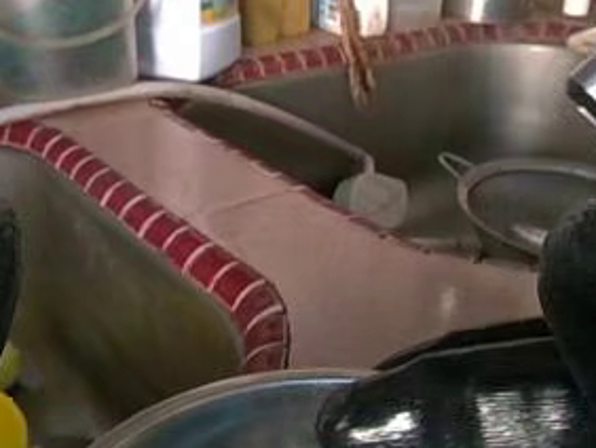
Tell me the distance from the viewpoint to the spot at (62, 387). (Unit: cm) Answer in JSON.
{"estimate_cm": 48.1}
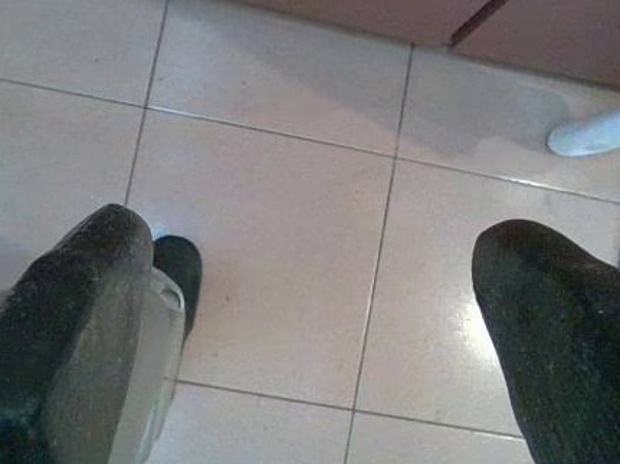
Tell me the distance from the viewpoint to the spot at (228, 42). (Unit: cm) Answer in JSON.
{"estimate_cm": 67.3}
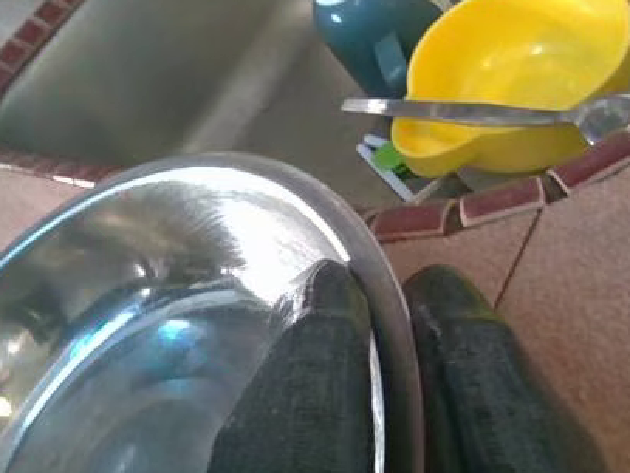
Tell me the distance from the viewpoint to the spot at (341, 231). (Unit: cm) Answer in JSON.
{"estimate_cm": 10.9}
